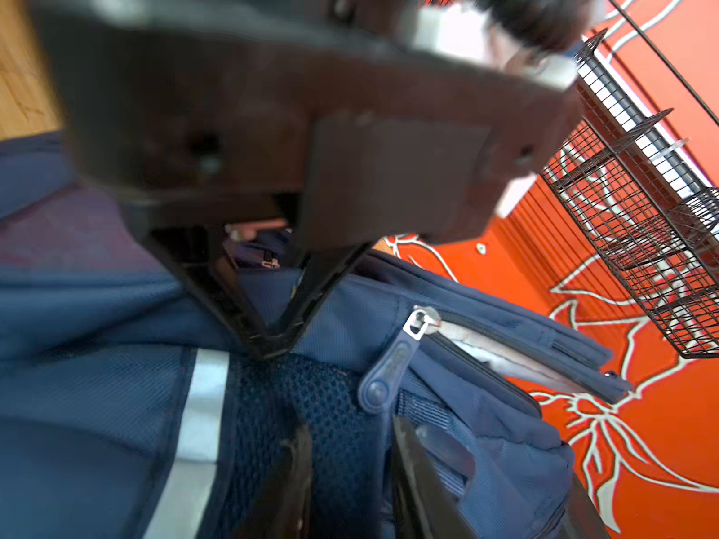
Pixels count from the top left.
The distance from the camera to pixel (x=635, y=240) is 447 millimetres.
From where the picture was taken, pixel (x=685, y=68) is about 389 millimetres away.
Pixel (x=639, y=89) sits 411 millimetres from the camera.
